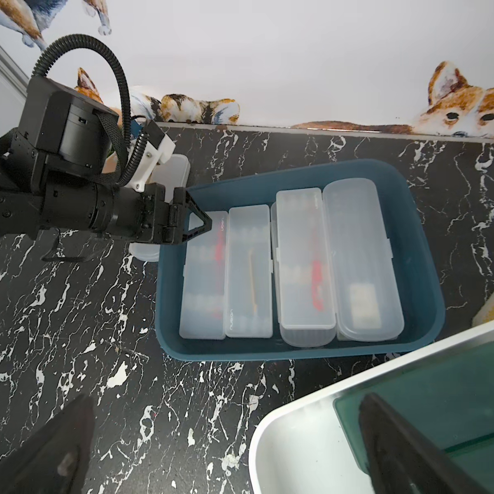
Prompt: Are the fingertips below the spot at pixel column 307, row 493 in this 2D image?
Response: no

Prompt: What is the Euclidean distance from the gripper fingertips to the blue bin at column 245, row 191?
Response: 382 mm

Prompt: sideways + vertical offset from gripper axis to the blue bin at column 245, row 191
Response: right 27 mm and down 34 mm

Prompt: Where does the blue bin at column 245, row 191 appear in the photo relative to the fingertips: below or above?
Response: above

